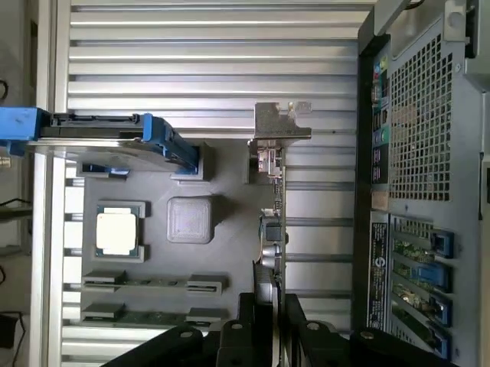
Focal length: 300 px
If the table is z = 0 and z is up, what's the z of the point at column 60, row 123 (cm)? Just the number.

16

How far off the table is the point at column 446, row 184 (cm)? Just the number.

14

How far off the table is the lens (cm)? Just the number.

33

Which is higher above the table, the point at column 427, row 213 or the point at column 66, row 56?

point at column 427, row 213

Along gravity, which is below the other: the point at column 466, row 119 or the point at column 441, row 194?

point at column 441, row 194

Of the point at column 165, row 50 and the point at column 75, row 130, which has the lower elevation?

point at column 165, row 50

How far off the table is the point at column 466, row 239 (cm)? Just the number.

16

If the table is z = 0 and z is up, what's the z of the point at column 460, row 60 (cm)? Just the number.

16

